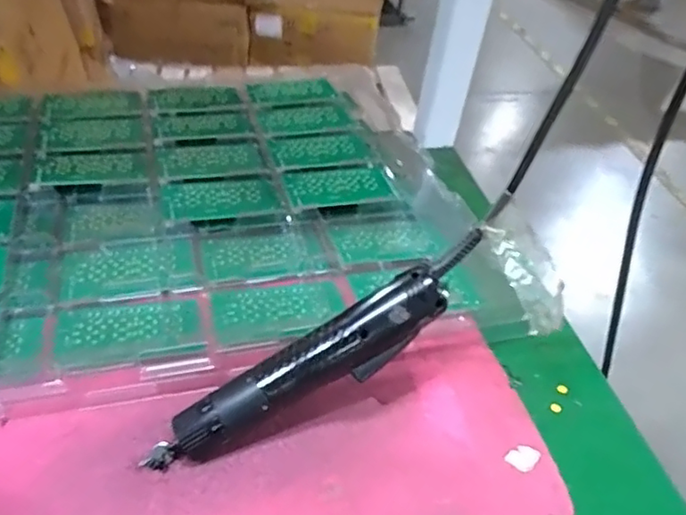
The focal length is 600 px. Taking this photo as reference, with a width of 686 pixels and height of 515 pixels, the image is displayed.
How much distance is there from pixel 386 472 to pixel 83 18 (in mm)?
1456

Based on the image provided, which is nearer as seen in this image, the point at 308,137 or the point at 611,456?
the point at 611,456

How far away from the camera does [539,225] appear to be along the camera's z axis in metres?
2.15

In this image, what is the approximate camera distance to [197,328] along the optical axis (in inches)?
17.87

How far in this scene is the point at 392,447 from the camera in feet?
1.35

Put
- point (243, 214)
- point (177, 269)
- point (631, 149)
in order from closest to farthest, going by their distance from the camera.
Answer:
point (177, 269)
point (243, 214)
point (631, 149)

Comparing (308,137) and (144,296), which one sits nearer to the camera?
(144,296)

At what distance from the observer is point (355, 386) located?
1.443ft

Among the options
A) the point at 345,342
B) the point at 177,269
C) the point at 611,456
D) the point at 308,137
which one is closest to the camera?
the point at 345,342

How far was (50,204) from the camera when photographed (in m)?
0.55

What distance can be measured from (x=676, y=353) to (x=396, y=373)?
1.38 metres

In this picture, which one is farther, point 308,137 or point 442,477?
point 308,137

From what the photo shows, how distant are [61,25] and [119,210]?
36.04 inches

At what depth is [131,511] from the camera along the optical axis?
0.36 m

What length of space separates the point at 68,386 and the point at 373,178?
1.125 ft

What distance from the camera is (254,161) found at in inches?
24.50

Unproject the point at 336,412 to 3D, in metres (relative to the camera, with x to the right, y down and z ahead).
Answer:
(-0.005, 0.111, 0.426)

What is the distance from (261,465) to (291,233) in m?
0.23

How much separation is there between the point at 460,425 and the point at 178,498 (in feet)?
0.66

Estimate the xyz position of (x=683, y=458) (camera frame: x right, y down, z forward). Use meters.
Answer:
(0.739, 0.438, 1.326)

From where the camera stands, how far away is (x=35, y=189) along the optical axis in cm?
54.6

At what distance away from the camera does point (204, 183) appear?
0.58 meters

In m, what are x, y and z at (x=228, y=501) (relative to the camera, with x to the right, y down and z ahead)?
(-0.072, 0.152, 0.367)
